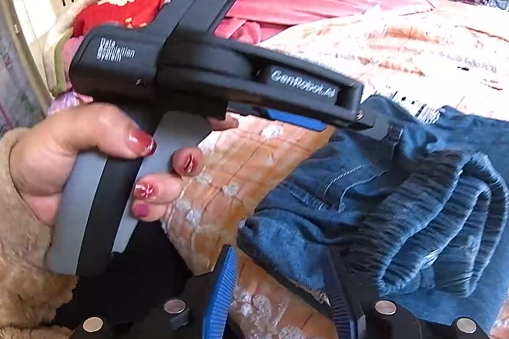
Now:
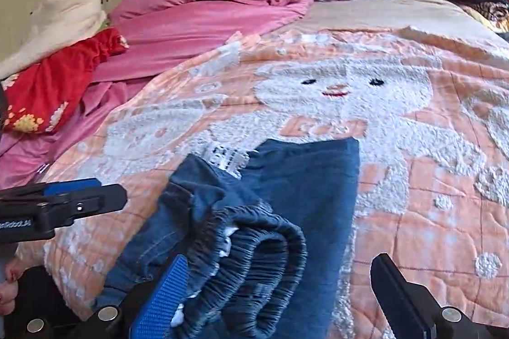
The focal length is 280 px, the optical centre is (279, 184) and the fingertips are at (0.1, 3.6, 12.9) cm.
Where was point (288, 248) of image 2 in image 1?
[489, 209]
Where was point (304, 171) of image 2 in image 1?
[490, 143]
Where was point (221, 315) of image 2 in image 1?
[435, 261]
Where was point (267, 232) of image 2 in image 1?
[486, 184]
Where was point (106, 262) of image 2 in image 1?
[244, 187]
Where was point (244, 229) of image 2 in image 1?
[467, 175]
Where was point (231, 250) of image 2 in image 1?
[454, 194]
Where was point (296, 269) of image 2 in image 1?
[497, 230]
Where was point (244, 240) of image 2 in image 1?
[470, 187]
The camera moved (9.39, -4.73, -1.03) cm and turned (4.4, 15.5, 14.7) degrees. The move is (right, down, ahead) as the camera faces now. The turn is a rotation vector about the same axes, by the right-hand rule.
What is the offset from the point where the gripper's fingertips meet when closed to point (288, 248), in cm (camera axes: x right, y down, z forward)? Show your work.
Match in image 1: (489, 209)
Lens distortion: too large to triangulate
Depth: about 19.2 cm
Right of the camera = (x - centre x) * depth / focal length = (288 - 279) * 19.2 / 280 = 0.6 cm
Down from the camera = (y - centre y) * depth / focal length = (248 - 184) * 19.2 / 280 = 4.4 cm
From the fingertips = (right, down, depth) - fingertips = (0.6, 4.4, 19.2) - (0.1, 3.6, 12.9) = (0.5, 0.8, 6.3) cm
Between the fingers? no
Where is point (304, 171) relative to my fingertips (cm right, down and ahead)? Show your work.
Match in image 1: (490, 143)
Lens distortion: too large to triangulate
Depth: about 24.4 cm
Right of the camera = (x - centre x) * depth / focal length = (304 - 279) * 24.4 / 280 = 2.2 cm
Down from the camera = (y - centre y) * depth / focal length = (171 - 184) * 24.4 / 280 = -1.1 cm
From the fingertips = (right, down, depth) - fingertips = (2.2, -1.1, 24.4) - (0.1, 3.6, 12.9) = (2.1, -4.7, 11.5) cm
Between the fingers? no
